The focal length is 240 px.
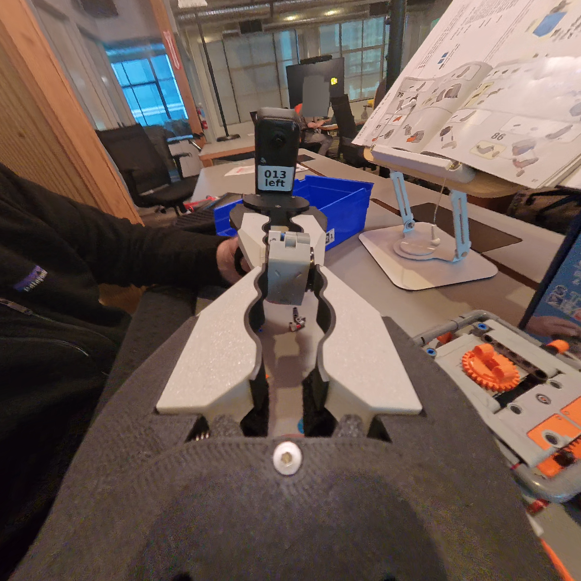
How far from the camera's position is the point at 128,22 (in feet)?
14.226

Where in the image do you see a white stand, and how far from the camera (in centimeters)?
(431,251), 44.8 centimeters

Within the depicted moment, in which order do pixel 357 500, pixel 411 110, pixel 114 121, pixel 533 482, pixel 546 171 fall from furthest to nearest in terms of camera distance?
pixel 114 121 > pixel 411 110 > pixel 546 171 > pixel 533 482 > pixel 357 500

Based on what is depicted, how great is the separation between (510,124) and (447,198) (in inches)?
17.59

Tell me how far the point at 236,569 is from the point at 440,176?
395mm

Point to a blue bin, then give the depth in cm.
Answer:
(339, 201), 46.9 cm

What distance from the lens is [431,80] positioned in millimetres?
406

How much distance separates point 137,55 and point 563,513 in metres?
7.198

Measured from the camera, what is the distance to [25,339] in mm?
249

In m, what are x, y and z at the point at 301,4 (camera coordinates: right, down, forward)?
(0.223, -5.607, 4.782)

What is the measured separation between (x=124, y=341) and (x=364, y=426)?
1.300ft

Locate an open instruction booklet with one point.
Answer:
(487,94)

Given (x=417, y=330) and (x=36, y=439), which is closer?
(x=36, y=439)

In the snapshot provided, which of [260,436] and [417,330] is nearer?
[260,436]

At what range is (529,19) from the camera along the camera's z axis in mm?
299

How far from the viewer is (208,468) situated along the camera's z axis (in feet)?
0.157

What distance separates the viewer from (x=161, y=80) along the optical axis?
490.1 centimetres

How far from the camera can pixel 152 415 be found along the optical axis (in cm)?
6.0

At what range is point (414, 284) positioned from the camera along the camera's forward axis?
15.50 inches

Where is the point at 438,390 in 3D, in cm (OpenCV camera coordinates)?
(4.1, 2.8, 6.7)
